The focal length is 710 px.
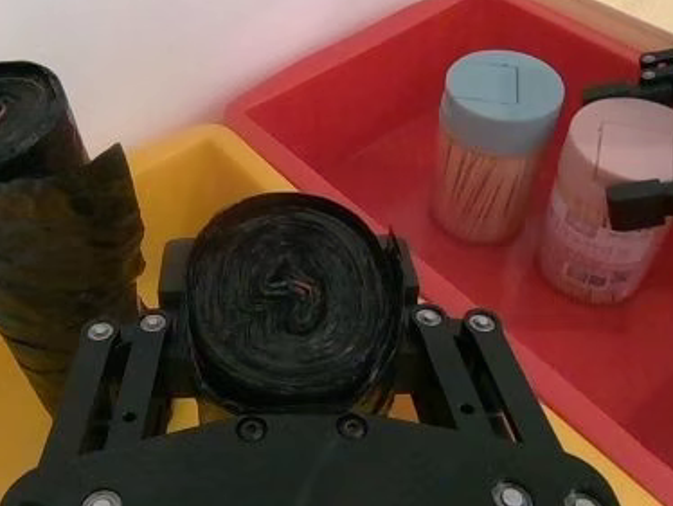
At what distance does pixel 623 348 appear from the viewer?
32.3 centimetres

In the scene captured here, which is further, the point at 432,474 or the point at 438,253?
the point at 438,253

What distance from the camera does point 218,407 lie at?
14.5 centimetres

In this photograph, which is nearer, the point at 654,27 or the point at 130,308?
the point at 130,308

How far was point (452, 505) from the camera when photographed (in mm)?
105

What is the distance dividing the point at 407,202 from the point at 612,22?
5.40 inches

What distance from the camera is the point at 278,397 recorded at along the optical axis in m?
0.14

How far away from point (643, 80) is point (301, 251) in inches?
7.66

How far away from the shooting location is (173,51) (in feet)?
0.96

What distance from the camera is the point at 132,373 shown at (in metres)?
0.14

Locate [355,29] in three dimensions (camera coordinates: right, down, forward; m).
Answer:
(0.010, -0.118, 0.370)

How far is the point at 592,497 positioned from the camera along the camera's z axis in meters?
0.11

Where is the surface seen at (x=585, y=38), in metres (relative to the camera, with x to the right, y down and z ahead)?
(0.124, -0.108, 0.360)

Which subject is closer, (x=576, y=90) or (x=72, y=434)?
(x=72, y=434)

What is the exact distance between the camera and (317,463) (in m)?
0.11

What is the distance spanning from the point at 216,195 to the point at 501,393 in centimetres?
20.1

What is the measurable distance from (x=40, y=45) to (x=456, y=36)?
9.37 inches
